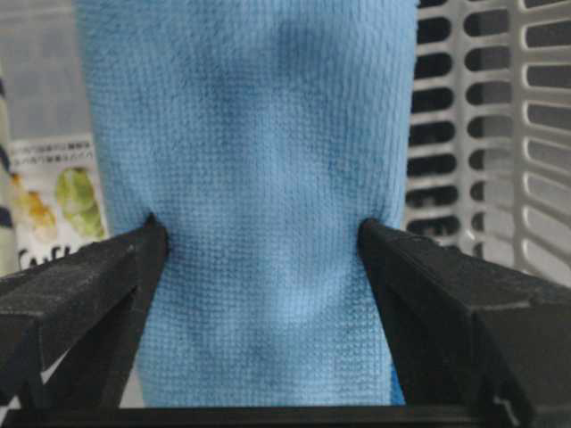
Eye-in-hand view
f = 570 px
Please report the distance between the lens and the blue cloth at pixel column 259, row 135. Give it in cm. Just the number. 15.7
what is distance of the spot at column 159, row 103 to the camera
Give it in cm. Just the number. 13.7
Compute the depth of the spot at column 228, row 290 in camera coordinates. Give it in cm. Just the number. 16.0
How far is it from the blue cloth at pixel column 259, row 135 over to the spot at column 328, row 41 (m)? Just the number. 0.031
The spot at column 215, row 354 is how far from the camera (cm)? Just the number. 16.3
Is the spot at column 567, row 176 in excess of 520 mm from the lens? No.
